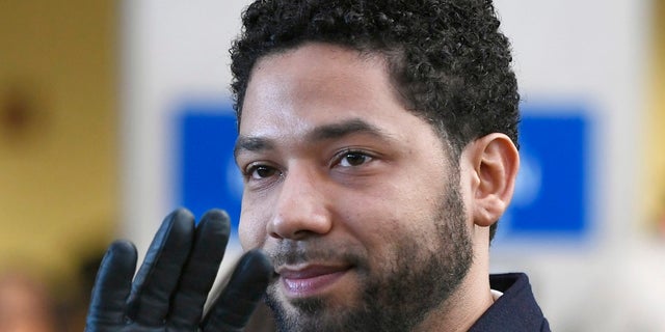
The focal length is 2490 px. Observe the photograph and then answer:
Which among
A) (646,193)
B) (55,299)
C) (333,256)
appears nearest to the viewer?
(333,256)

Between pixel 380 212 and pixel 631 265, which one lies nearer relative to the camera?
pixel 380 212

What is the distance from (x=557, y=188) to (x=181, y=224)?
27.5 ft

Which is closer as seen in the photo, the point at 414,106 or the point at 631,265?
the point at 414,106

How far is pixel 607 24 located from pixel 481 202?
8.39 m

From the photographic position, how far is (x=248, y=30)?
15.6ft

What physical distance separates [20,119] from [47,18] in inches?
31.6

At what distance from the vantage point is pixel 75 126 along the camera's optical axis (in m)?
17.4

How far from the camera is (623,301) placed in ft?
44.4

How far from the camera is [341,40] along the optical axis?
4.40 m

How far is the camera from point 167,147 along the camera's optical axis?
40.9 feet

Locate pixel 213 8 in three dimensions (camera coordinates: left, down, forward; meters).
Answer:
(0.61, -0.81, 12.75)

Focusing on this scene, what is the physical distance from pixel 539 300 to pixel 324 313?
8.96 meters

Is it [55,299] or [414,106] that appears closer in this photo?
[414,106]

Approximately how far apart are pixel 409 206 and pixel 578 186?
8.25 m

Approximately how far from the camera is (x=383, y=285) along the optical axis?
424 centimetres

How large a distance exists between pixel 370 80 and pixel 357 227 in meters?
0.29

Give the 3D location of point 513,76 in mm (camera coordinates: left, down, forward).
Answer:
(-349, -173, 4793)

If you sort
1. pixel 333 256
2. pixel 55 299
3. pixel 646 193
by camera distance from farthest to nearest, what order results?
pixel 646 193
pixel 55 299
pixel 333 256

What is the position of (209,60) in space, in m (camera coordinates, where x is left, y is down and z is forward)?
(0.63, -0.54, 12.68)

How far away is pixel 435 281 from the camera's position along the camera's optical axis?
4.37 metres

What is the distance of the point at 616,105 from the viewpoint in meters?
12.9

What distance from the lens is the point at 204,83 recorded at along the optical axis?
1261cm
